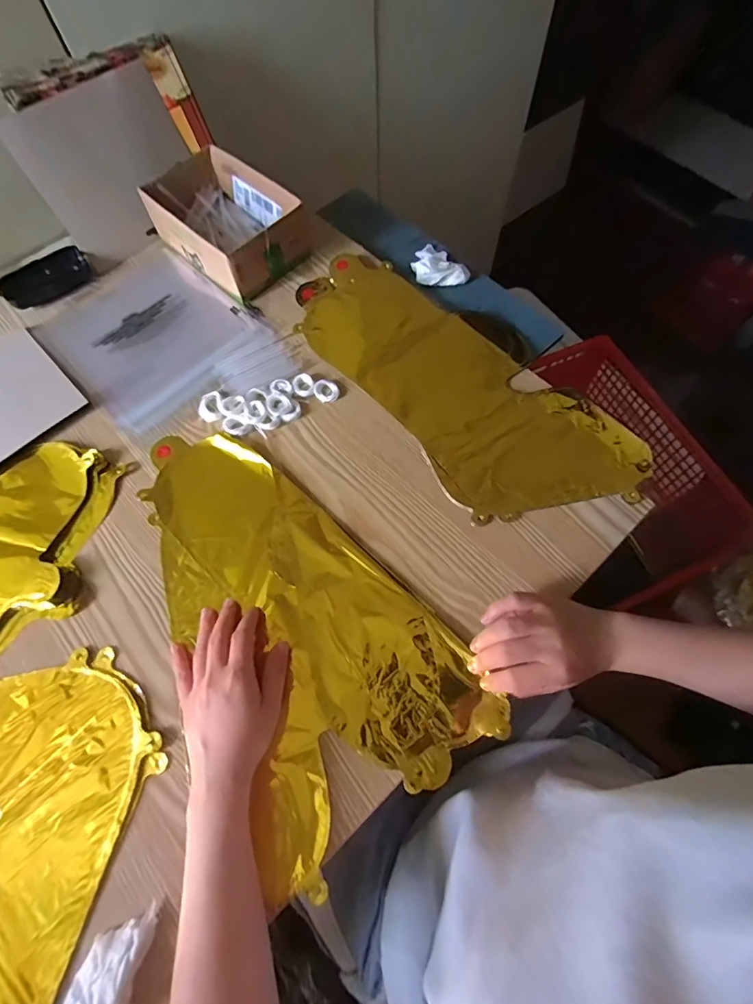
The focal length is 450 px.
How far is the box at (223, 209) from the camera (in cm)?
58.3
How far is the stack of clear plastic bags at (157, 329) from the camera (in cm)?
56.0
